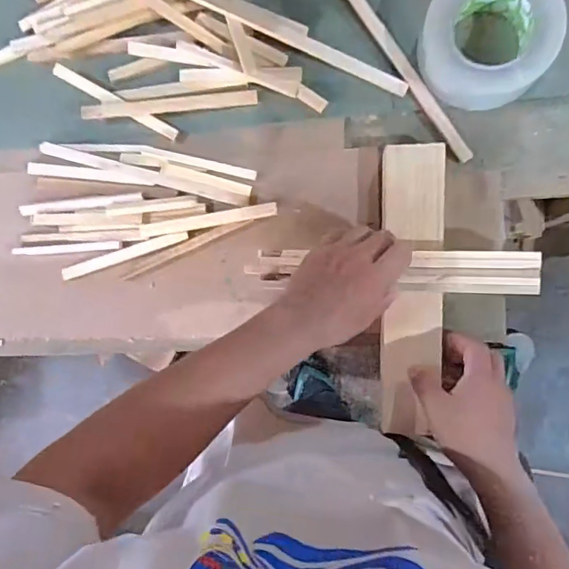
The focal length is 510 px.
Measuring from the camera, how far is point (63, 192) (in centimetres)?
61.4

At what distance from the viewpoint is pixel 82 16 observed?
1.959 ft

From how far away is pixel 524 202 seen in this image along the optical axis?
108.0 cm

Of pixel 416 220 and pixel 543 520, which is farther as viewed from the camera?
pixel 416 220

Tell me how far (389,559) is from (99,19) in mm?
618

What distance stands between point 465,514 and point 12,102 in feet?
2.19

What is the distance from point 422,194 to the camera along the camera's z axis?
0.56 m

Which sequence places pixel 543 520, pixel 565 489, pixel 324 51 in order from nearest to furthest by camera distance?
1. pixel 543 520
2. pixel 324 51
3. pixel 565 489

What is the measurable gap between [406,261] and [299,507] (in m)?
0.26

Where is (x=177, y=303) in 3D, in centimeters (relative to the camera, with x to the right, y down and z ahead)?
(-13.2, 2.4, 61.9)

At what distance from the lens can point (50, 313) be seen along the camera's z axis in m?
0.63

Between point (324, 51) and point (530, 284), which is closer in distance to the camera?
point (530, 284)

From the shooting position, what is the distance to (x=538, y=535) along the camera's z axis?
0.41 m

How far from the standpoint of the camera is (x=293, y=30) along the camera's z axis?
58.4 cm

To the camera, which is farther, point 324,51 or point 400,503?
point 324,51

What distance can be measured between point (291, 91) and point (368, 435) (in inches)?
15.24

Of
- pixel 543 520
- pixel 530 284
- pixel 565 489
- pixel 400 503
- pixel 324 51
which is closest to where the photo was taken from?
pixel 400 503

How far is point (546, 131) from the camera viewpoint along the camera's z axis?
0.59 m

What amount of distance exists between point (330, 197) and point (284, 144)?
0.266ft

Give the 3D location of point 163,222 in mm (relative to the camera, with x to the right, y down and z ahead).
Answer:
(-145, -73, 604)

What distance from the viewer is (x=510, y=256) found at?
20.97 inches

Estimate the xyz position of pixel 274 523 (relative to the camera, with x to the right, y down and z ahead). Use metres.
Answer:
(-0.006, 0.145, 0.302)

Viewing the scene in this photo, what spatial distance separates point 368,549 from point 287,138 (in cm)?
44.4
